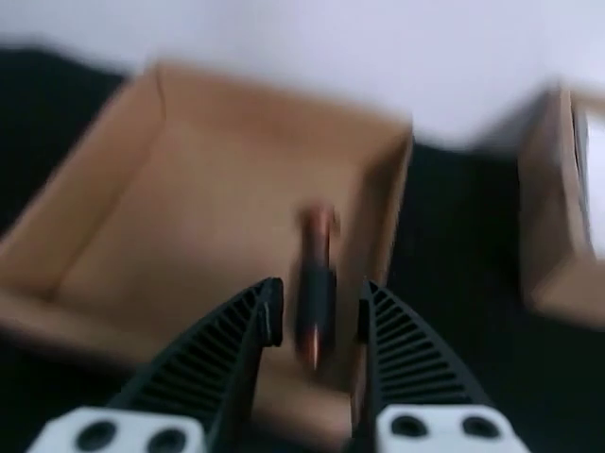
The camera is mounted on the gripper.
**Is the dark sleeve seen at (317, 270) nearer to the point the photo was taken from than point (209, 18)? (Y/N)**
Y

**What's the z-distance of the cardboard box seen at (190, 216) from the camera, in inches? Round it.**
Close to 9 inches.

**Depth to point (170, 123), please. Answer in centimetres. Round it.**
26 centimetres from the camera.

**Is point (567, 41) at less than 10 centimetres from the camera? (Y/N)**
N

